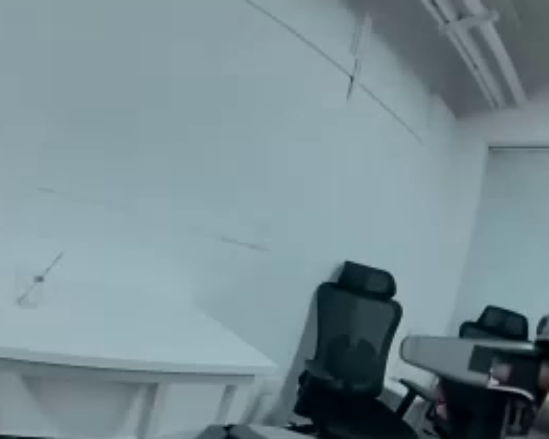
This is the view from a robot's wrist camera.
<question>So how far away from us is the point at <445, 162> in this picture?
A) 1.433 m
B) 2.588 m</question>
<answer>B</answer>
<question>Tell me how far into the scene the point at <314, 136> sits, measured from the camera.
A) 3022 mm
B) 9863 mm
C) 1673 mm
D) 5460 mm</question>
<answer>C</answer>
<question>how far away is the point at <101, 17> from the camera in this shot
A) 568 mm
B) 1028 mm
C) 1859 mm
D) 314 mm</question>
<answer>B</answer>
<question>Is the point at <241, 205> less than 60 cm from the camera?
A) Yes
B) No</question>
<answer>B</answer>
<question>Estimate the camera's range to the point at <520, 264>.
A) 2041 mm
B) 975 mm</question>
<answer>A</answer>
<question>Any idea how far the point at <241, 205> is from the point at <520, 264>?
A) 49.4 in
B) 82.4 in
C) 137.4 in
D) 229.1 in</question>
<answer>B</answer>
